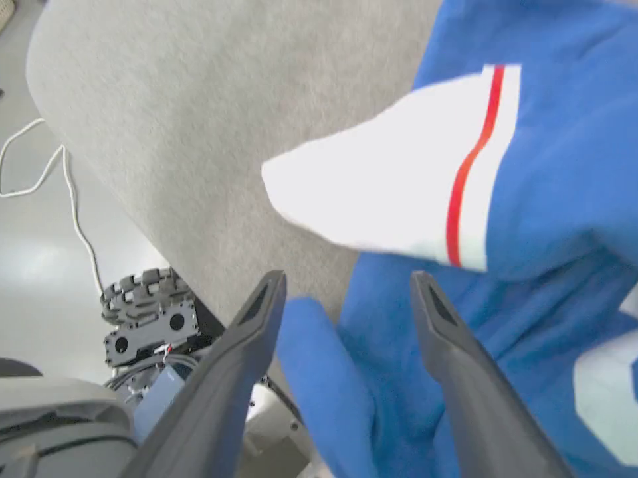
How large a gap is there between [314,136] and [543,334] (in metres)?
0.17

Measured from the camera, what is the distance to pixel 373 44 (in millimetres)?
214

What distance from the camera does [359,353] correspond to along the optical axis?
153 millimetres

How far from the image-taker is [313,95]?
226 mm

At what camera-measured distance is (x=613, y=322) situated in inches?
4.39

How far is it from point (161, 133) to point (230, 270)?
14.4 centimetres

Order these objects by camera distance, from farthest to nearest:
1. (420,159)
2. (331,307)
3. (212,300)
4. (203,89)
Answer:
(203,89) → (212,300) → (331,307) → (420,159)

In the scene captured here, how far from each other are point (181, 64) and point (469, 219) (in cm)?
27.6

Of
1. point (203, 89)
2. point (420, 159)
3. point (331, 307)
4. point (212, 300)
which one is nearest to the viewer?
point (420, 159)

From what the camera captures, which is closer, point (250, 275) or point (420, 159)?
point (420, 159)

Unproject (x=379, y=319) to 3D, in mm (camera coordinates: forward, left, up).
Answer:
(152, -29, -38)

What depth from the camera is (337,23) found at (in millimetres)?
233

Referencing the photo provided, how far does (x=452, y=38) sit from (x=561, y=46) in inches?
1.94

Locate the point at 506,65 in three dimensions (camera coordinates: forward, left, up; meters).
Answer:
(0.150, -0.087, 0.082)

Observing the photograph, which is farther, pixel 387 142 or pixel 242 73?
pixel 242 73

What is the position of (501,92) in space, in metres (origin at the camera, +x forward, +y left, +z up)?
(0.143, -0.081, 0.065)

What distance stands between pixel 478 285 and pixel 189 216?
0.684 feet

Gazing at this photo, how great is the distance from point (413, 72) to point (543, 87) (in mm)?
80

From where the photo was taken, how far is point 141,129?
0.29 m

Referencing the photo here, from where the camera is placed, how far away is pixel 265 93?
247 mm

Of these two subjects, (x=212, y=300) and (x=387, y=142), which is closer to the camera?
(x=387, y=142)

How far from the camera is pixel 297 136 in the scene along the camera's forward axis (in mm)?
224

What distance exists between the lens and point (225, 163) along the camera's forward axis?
0.829ft
